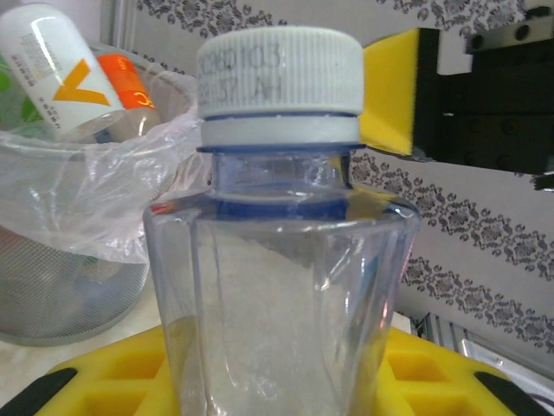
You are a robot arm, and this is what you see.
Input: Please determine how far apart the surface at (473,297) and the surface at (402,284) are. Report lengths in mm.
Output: Approx. 127 mm
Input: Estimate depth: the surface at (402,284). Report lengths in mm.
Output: Approx. 658 mm
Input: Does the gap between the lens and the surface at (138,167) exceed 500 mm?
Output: No
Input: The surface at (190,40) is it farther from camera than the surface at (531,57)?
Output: Yes
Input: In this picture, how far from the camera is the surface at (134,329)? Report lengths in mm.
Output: Approx. 446 mm
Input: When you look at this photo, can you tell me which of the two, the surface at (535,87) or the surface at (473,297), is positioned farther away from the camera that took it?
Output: The surface at (473,297)
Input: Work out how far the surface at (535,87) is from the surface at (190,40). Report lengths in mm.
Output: Approx. 538 mm
